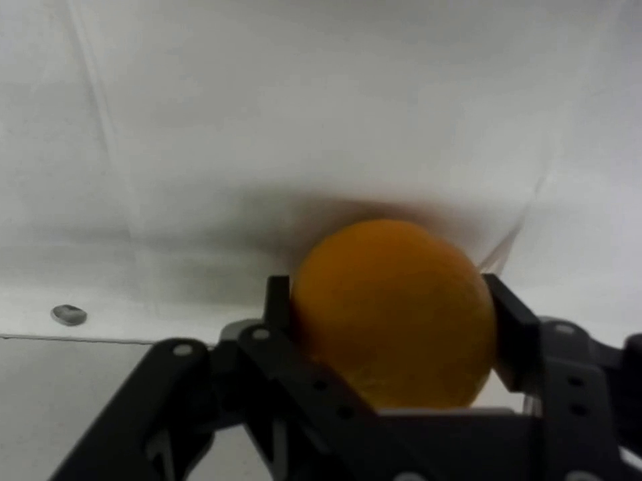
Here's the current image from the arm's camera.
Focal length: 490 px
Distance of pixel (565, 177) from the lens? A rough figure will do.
16cm
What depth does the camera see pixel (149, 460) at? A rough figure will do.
8cm
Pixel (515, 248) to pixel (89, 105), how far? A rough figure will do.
14cm
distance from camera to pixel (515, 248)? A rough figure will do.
18cm
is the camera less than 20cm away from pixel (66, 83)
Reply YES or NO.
YES
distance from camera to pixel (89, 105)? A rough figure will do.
13cm
